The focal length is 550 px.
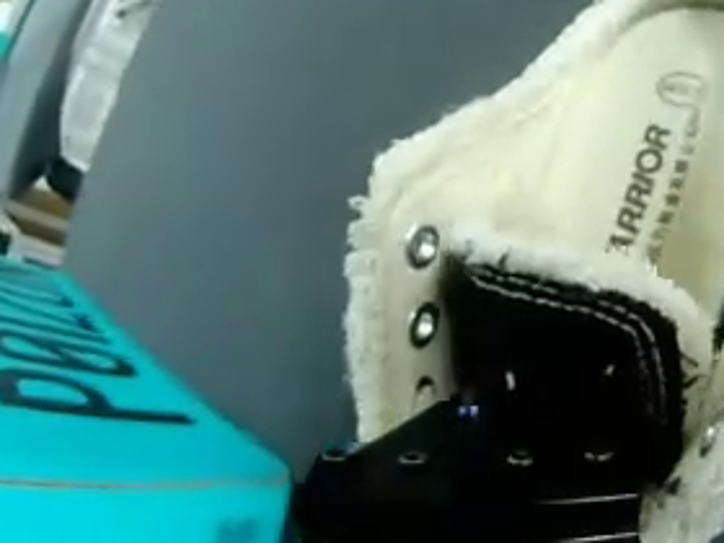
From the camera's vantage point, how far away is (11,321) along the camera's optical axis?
28.7 cm

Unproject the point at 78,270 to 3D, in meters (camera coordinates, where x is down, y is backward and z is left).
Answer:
(0.005, -0.483, 0.279)

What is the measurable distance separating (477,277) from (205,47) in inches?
14.73

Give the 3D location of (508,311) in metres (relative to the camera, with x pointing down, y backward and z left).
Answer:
(0.009, -0.120, -0.033)

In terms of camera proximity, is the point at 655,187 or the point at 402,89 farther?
the point at 402,89

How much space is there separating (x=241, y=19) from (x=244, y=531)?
1.130 ft

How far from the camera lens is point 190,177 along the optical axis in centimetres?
36.7

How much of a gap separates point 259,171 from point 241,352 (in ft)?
0.339

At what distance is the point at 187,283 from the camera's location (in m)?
0.341

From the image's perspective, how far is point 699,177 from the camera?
0.133 m

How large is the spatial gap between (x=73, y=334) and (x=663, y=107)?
34.9 cm

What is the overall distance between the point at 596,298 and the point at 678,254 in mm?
43

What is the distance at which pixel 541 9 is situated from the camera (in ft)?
0.686

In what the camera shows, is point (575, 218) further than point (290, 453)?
No

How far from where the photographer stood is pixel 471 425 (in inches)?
4.15

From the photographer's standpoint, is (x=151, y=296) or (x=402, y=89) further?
(x=151, y=296)

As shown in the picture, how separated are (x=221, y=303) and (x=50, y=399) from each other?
121 millimetres

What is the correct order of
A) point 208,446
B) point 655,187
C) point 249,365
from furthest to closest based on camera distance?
point 249,365
point 208,446
point 655,187

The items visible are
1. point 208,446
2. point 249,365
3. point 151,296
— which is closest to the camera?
point 208,446

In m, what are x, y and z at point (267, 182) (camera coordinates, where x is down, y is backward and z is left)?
(-0.049, -0.305, 0.054)

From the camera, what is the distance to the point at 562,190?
0.495 ft

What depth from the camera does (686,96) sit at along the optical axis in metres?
0.138

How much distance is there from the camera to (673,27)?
141mm
